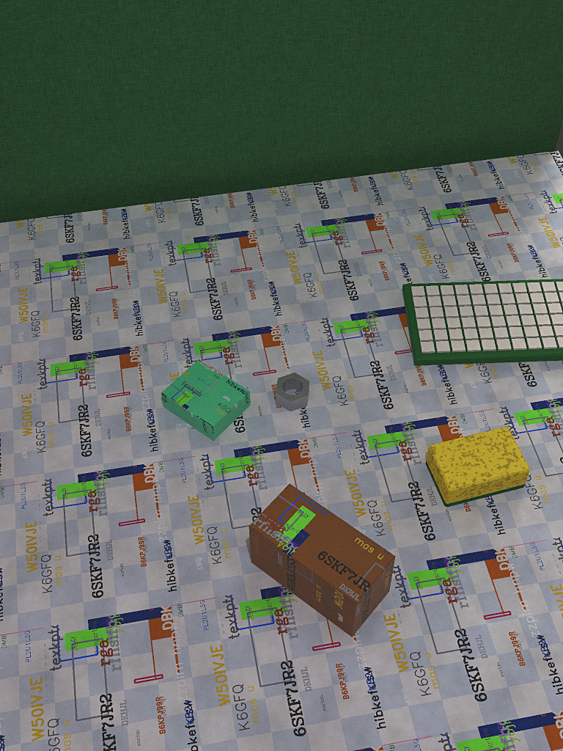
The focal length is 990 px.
[request] From where this photo was taken, how far away is the box @ (x=206, y=399) in millimetres? Answer in a sentence.
[reply] The picture puts the box @ (x=206, y=399) at a depth of 1169 millimeters.
[request] How far is the point at (x=476, y=139) from me, looking through this camera in millimetres? Answer in a sentence.
[reply] The depth of the point at (x=476, y=139) is 1483 millimeters.
[request] Please report the distance between the lens and the point at (x=417, y=305). I need it in millimetres. Answer in a sentence.
[reply] The camera sees the point at (x=417, y=305) at a depth of 1275 millimeters.
[request] Give me the range from the camera to the nut @ (x=292, y=384). I need it in millimetres. Answer in a sentence.
[reply] The distance between the lens and the nut @ (x=292, y=384) is 1206 millimeters.
